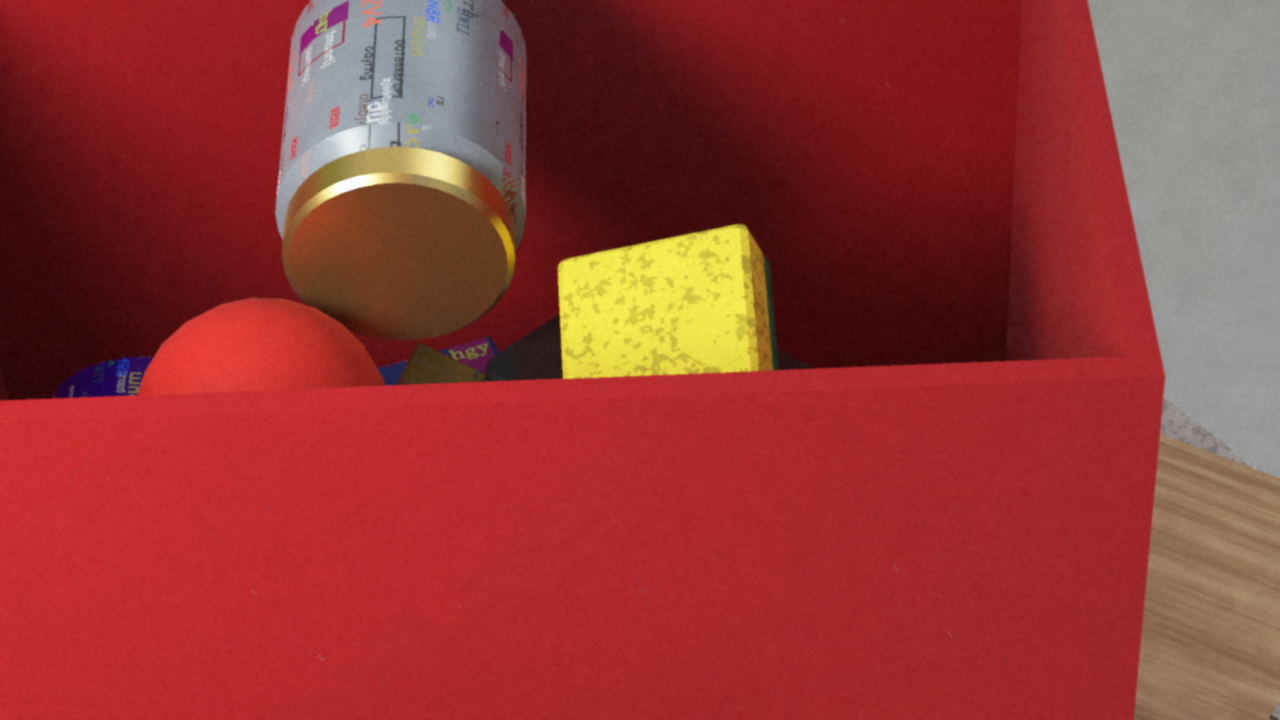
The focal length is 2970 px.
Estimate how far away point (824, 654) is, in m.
0.809
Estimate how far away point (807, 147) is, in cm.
101.0
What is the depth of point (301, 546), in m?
0.780
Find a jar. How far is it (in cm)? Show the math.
Pixel: (403, 162)
Edge pixels: (279, 169), (525, 171)
Size in pixels = sqrt((525 - 279)**2 + (171 - 169)**2) = 246 px
True size ~ 7.2 cm
Depth = focal length * true size / size in pixels = 2970 * 7.2 / 246 = 86.9 cm
